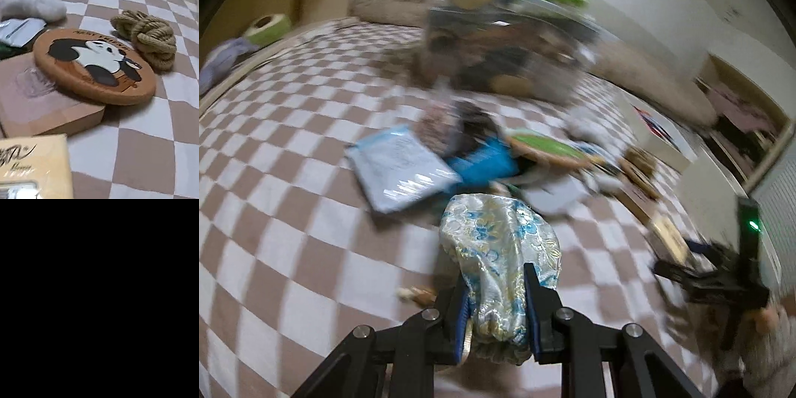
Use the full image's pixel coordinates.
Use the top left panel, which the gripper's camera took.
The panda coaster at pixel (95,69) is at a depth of 0.156 meters.
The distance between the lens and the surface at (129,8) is 0.291 meters.
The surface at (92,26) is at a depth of 0.241 meters.
